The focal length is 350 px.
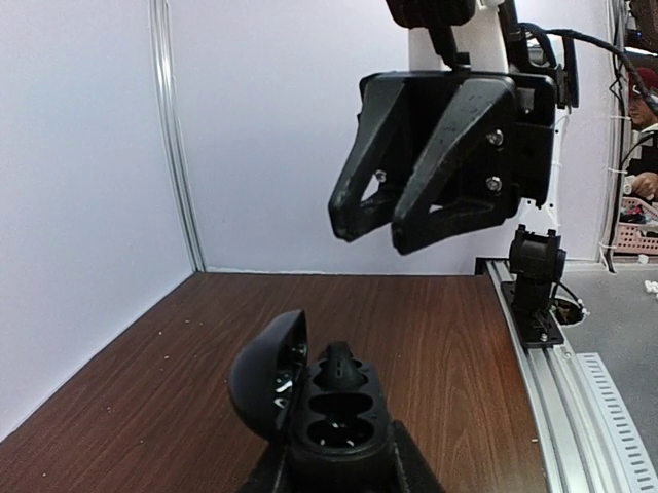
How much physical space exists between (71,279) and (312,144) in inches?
22.01

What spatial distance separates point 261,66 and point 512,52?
24.37 inches

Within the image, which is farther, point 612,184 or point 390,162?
point 612,184

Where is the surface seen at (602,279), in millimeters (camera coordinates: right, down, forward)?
(555, 48, 578)

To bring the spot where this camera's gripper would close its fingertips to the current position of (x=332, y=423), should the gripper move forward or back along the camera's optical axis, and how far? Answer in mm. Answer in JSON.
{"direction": "back", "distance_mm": 19}

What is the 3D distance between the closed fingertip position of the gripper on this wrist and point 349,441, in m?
0.026

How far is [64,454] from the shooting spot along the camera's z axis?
1.000ft

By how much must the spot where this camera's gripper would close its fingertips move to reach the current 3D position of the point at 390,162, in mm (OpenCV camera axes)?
(23, -97, 62)

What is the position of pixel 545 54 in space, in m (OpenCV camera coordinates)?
(0.168, -0.164, 0.213)

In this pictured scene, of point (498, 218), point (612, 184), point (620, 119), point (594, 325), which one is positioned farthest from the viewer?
point (612, 184)

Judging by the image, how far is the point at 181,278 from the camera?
2.733 ft

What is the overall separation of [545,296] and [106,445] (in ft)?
2.201

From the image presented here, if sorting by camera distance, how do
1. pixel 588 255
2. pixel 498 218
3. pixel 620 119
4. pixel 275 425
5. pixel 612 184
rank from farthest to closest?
1. pixel 588 255
2. pixel 612 184
3. pixel 620 119
4. pixel 498 218
5. pixel 275 425

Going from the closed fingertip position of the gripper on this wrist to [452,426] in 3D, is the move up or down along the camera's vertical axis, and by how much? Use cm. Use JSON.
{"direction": "down", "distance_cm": 14.0}

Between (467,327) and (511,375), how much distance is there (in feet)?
0.420

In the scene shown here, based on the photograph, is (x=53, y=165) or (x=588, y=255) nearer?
(x=53, y=165)

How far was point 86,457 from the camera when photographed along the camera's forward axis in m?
0.307

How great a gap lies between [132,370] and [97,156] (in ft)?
1.390

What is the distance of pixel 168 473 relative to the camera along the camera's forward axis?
302 millimetres

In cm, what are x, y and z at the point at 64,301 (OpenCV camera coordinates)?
(-49.4, 8.0, 48.7)

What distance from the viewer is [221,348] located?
0.528m

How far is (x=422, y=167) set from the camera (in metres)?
0.107

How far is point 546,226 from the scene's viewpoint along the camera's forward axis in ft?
1.468

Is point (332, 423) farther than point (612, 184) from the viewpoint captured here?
No

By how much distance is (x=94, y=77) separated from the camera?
0.518 m

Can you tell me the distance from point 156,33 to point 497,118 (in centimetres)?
89.8

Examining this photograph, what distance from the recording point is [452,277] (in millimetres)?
683
